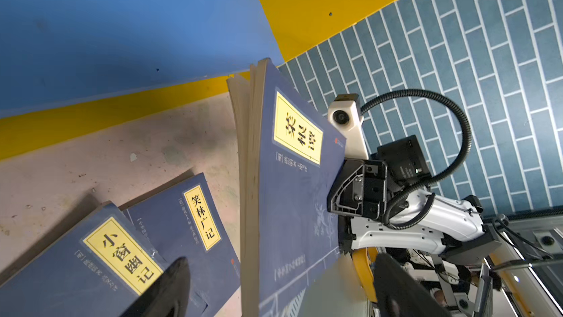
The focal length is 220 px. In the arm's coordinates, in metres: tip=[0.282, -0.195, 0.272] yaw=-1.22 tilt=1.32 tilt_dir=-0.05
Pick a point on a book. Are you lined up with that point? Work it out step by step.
Book: at (291, 160)
Spot straight below the gripper: (249, 269)
Offset right in the image ≈ 0.024 m
Offset up in the image ≈ 0.062 m
Image right, in the arm's axes = (cos(yaw), sin(yaw)) = (cos(-1.22), sin(-1.22)) = (0.344, -0.939)
Image up, in the arm's axes = (-sin(yaw), cos(yaw)) = (0.939, 0.344)
Move = offset right · image right + offset up · image up = 0.024 · (0.344, -0.939) + 0.062 · (0.939, 0.344) = (0.066, -0.001) m
New position = tip + move = (0.282, -0.195) + (0.066, -0.001) = (0.348, -0.196) m
Distance to move = √(0.066² + (-0.001)²) = 0.066 m
Lined up (within 0.02 m)? 0.066 ≥ 0.02, so no
